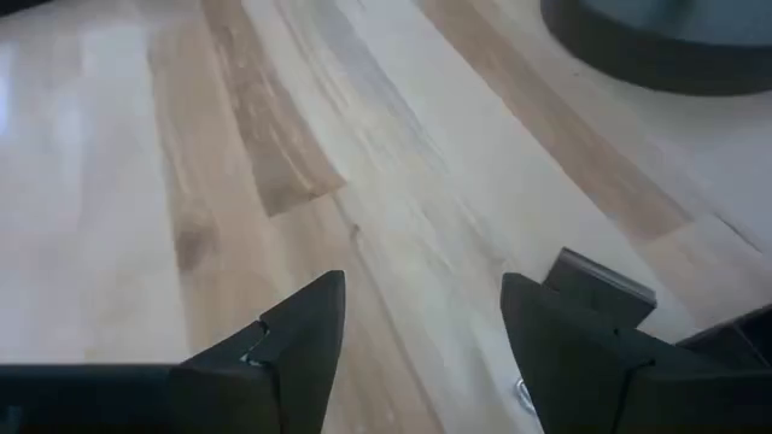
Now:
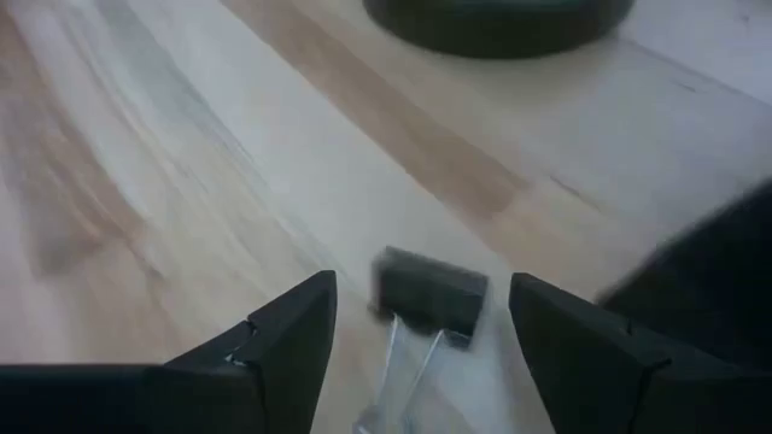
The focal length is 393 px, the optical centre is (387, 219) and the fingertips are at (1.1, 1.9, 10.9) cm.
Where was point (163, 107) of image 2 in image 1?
[358, 85]
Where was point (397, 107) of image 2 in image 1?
[565, 119]
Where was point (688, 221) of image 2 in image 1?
out of view
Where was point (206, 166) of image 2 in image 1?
[395, 144]
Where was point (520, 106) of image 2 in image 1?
[687, 139]
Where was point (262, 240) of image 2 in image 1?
[443, 216]
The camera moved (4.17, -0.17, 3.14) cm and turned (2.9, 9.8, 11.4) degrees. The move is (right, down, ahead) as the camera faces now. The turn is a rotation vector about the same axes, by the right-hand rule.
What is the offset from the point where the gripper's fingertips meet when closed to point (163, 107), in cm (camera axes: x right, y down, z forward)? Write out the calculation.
Same point in image 1: (358, 85)
Lens distortion: small
With the camera's turn undone = (358, 85) rotated by (-2.9, -9.8, -11.4) degrees = (266, 118)
Parallax in x = 266 − 163 = 103 px
Pixels from centre = 266 − 387 = -121 px
Depth = (focal length × move right − pixels from centre × move ahead) / parallax = (393 × 4.17 − (-121) × 3.14) / 103 = (1638.81 − (-379.94)) / 103 = 2018.75 / 103 = 19.6 cm
Right of the camera = (x − centre x) × depth / focal length = (163 − 387) × 19.6 / 393 = -11.2 cm
Down from the camera = (y − centre y) × depth / focal length = (107 − 219) × 19.6 / 393 = -5.6 cm
Offset = (right, down, depth) − fingertips = (-11.2, -5.6, 19.6) − (1.1, 1.9, 10.9) = (-12.3, -7.5, 8.7) cm
Would closing now pinch that exact spot? no
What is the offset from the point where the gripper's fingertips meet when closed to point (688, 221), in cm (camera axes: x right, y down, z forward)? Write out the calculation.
Same point in image 1: out of view, so can't triangulate
Depth by eye ≈ 13.4 cm
Right of the camera = (x − centre x) × depth / focal length = (688 − 387) × 13.4 / 393 = 10.3 cm
Down from the camera = (y − centre y) × depth / focal length = (221 − 219) × 13.4 / 393 = 0.1 cm
Offset = (right, down, depth) − fingertips = (10.3, 0.1, 13.4) − (1.1, 1.9, 10.9) = (9.2, -1.8, 2.5) cm
Would closing now pinch that exact spot? no
